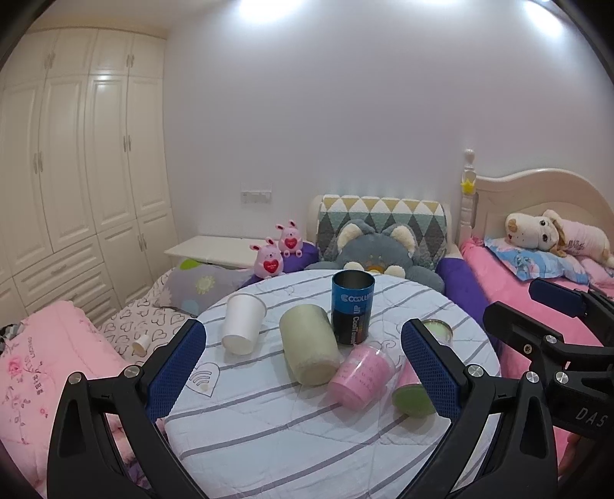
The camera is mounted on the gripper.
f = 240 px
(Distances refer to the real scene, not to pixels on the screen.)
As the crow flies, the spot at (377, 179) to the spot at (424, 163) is 11.0 in.
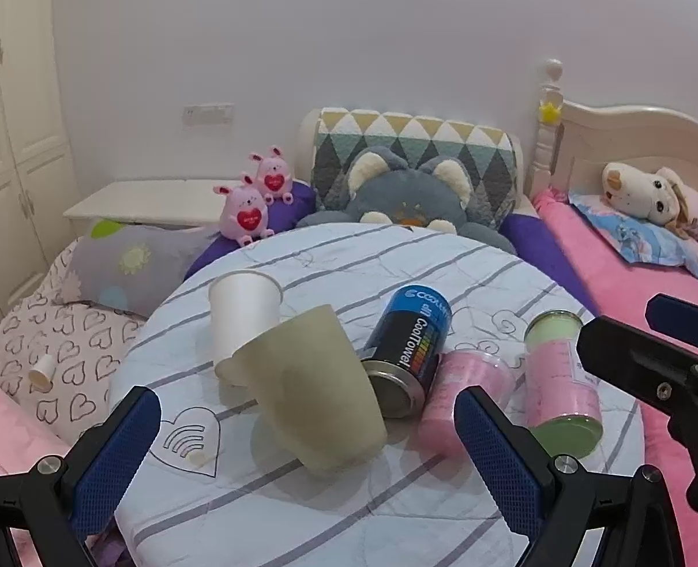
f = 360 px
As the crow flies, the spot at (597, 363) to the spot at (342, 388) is 6.1 in.
